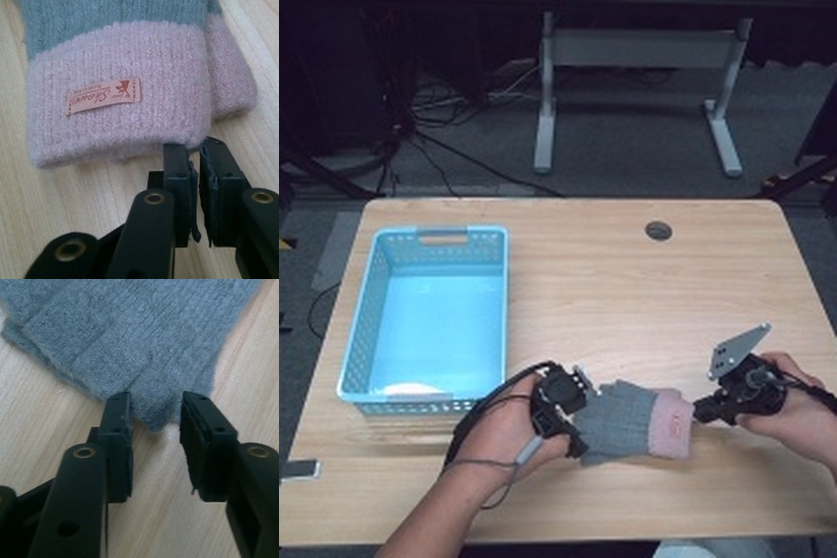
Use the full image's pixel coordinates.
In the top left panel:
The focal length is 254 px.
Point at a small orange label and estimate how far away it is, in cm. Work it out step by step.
Position in the image: (104, 97)
Opposite edges: (66, 102), (139, 87)
Size in pixels = sqrt((139 - 66)**2 + (102 - 87)**2) = 75 px
Physical size ~ 3.3 cm
Distance = focal length * physical size / size in pixels = 254 * 3.3 / 75 = 11.2 cm
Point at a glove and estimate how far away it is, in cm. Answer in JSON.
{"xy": [99, 22], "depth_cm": 12.1}
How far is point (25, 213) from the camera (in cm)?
12.8
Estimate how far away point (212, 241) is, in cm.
7.8
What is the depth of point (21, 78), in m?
0.143
